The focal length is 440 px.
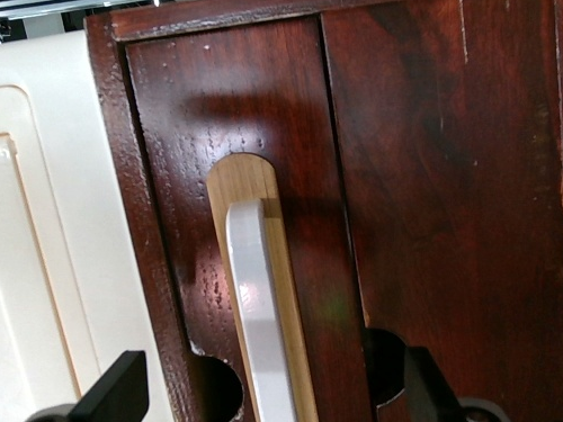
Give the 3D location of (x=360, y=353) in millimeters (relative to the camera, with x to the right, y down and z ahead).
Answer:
(37, 67, 205)

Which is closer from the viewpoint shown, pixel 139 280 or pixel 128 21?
pixel 128 21

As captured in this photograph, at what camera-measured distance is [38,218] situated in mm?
193

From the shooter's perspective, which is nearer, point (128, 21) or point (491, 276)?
point (128, 21)

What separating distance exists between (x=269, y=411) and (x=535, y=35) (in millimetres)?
190

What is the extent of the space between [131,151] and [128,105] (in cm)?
1.9

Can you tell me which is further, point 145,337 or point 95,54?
point 145,337

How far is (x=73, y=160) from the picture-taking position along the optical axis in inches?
7.38

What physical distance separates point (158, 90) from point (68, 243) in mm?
78

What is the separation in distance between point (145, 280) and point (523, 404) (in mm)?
191

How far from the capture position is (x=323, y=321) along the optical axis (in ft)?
0.661

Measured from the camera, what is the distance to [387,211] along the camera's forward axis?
19.1cm

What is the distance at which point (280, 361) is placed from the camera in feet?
0.561

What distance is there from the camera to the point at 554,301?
0.201 m

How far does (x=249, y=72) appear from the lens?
0.178m

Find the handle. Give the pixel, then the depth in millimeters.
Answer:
[262,346], 169 millimeters

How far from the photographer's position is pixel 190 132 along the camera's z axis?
0.185 metres

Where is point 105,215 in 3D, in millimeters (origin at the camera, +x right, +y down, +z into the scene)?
(-76, 2, 193)
